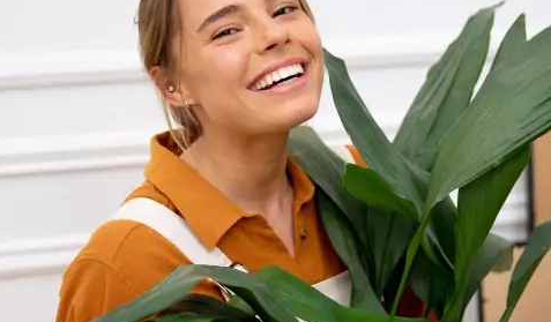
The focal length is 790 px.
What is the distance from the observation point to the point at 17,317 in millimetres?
1318

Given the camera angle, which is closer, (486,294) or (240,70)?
(240,70)

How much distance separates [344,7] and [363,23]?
0.14ft

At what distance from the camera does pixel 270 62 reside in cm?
80

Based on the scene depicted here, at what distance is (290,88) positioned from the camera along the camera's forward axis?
800 mm

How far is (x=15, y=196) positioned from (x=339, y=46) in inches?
23.2

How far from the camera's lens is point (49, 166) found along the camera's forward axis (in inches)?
51.0

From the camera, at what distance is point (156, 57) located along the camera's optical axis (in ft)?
2.96

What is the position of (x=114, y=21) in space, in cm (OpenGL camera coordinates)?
(-26, 22, -130)

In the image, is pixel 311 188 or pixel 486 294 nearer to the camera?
pixel 311 188

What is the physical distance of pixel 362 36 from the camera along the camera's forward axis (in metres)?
1.37

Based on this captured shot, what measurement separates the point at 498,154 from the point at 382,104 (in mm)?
872

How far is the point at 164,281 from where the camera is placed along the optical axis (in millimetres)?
503

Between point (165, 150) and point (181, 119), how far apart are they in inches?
3.6

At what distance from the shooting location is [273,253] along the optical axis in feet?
2.91

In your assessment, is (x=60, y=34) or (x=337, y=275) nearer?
(x=337, y=275)

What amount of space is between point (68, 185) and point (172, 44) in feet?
1.71

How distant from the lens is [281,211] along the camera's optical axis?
0.95 m

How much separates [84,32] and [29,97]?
0.45ft

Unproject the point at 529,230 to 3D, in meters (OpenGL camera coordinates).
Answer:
(0.45, -0.12, -1.38)

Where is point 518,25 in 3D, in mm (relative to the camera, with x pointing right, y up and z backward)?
(201, 112, -644)
